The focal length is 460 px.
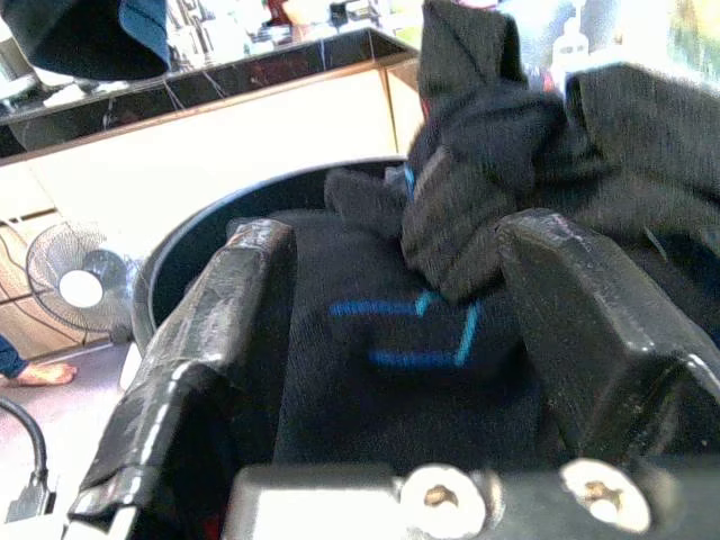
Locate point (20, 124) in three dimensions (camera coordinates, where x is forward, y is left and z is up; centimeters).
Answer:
(89.5, 66.7, 27.5)

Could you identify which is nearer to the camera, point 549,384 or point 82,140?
point 549,384

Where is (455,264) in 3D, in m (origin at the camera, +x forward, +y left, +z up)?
(0.146, -0.030, 0.000)

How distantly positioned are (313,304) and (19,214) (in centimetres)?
106.8

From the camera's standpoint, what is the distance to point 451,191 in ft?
0.477

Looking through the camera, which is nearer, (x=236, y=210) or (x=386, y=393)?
(x=386, y=393)

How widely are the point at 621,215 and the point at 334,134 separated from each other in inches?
35.16

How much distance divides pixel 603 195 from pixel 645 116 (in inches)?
0.92

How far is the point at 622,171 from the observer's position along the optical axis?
128mm

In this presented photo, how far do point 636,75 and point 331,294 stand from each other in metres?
0.102

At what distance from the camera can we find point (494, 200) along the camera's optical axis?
142 millimetres

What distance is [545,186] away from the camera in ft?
0.467

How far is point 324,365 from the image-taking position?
122 mm

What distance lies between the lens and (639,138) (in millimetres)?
121

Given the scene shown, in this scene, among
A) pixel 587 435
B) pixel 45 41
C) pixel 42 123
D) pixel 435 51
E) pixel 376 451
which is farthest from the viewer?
pixel 42 123

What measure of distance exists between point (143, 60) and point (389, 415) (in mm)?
398

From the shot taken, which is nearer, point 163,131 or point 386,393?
point 386,393

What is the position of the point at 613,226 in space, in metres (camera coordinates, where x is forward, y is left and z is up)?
(0.130, -0.073, 0.011)

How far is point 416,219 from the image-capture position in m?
0.155

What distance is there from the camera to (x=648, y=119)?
11.9 cm

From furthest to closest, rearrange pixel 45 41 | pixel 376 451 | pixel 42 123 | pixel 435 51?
pixel 42 123 > pixel 45 41 > pixel 435 51 > pixel 376 451

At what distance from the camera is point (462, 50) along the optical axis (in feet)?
0.587

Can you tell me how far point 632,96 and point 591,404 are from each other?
0.302 ft
